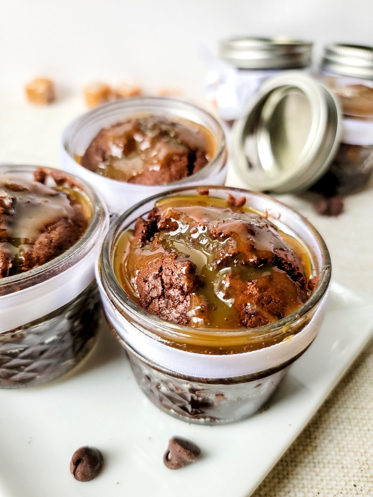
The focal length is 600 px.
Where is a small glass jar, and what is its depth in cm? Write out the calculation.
Pixel: (212, 353)
Edges: (136, 377), (329, 264)
Size in pixels = sqrt((329 - 136)^2 + (377 - 264)^2) = 224 px
Physical size ≈ 6.8 cm
Depth = focal length * physical size / size in pixels = 600 * 6.8 / 224 = 18.2 cm
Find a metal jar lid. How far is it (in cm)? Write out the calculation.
Pixel: (287, 134)
Edges: (256, 189), (317, 82)
Size in pixels = sqrt((317 - 256)^2 + (189 - 82)^2) = 123 px
Physical size ≈ 7.1 cm
Depth = focal length * physical size / size in pixels = 600 * 7.1 / 123 = 34.6 cm
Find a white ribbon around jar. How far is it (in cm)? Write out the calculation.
Pixel: (212, 361)
Edges: (124, 341), (299, 353)
Size in pixels = sqrt((299 - 124)^2 + (353 - 341)^2) = 175 px
Physical size ≈ 5.2 cm
Depth = focal length * physical size / size in pixels = 600 * 5.2 / 175 = 17.8 cm
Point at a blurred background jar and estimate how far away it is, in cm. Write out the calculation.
Pixel: (250, 69)
Edges: (206, 94), (309, 42)
Size in pixels = sqrt((309 - 206)^2 + (94 - 42)^2) = 115 px
Physical size ≈ 7.1 cm
Depth = focal length * physical size / size in pixels = 600 * 7.1 / 115 = 37.0 cm
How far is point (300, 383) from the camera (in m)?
0.21
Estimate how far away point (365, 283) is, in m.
0.29
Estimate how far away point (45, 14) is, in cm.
44.7
